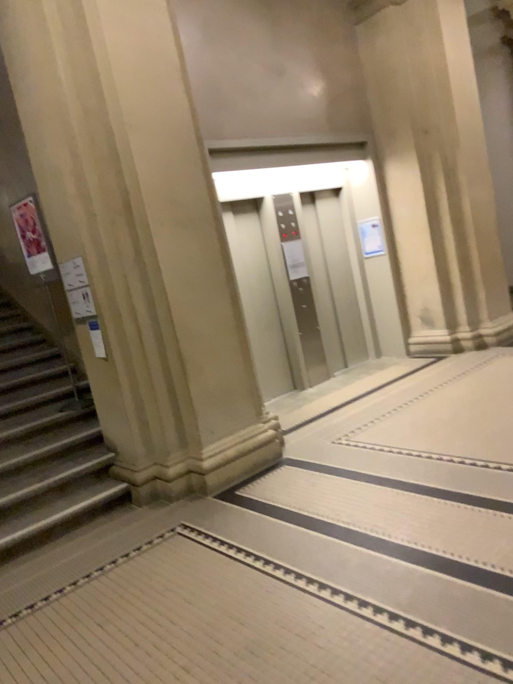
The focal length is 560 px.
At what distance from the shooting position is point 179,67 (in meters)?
3.99

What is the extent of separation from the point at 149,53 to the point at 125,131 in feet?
1.84

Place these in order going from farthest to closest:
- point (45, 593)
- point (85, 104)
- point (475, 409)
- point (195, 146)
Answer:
point (475, 409), point (195, 146), point (85, 104), point (45, 593)

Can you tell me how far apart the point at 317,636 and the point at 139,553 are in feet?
4.57

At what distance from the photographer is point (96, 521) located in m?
3.85

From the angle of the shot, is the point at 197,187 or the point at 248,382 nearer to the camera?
the point at 197,187

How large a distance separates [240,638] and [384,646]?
0.59m

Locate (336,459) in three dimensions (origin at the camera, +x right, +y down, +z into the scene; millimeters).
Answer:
(587, 901, 4059)

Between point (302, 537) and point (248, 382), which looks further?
point (248, 382)

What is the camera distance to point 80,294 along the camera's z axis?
163 inches

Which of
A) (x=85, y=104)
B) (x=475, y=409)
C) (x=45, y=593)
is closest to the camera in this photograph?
(x=45, y=593)

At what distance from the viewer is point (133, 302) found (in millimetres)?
3969

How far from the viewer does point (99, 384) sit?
4.20 meters

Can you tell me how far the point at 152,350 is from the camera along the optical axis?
157 inches

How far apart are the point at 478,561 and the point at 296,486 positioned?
56.7 inches

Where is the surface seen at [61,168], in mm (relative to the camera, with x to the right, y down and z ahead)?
(-1331, -1141, 3871)

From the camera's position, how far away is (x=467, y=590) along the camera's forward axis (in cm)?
231

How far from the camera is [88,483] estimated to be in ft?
13.8

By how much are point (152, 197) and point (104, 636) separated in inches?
103

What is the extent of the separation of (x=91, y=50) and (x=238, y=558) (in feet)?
11.0

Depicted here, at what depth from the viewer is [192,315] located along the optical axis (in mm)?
4000

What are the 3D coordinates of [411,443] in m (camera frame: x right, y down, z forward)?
(1.12, 0.78, 4.04)

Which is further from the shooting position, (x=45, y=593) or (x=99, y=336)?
(x=99, y=336)
